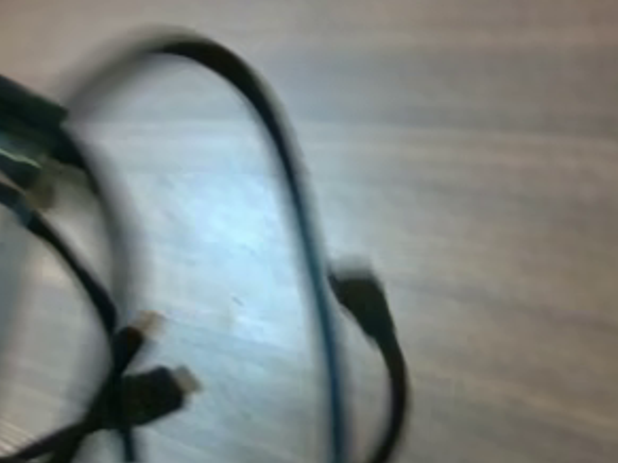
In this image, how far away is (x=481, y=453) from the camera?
0.361 meters

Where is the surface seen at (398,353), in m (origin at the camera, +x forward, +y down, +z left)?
(0.398, 0.071, -0.051)

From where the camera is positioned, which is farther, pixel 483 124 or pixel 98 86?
pixel 98 86

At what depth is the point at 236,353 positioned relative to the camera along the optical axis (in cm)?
44.7

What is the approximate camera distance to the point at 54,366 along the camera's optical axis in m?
0.521

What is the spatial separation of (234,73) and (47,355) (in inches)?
10.36

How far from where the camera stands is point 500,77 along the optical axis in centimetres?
41.9

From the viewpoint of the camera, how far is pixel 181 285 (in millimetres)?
484

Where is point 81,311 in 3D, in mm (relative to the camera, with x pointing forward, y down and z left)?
(523, 62, 178)

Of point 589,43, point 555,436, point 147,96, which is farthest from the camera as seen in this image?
point 147,96

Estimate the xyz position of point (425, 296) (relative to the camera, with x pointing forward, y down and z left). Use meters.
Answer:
(0.400, 0.038, -0.066)

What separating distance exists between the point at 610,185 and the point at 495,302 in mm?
84

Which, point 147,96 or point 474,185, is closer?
point 474,185

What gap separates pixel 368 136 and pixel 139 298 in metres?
0.202

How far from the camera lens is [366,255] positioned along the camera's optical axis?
0.425 metres

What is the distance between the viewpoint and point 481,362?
1.230 feet

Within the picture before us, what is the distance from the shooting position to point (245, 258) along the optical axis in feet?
1.529

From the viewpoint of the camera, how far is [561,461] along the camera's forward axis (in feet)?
1.126

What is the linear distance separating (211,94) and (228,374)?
8.36 inches

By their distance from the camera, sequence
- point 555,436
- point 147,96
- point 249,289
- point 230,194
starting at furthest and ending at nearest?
point 147,96, point 230,194, point 249,289, point 555,436

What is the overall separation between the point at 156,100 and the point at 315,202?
179mm

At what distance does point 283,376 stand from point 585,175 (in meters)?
0.207

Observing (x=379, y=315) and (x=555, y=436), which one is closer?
(x=555, y=436)
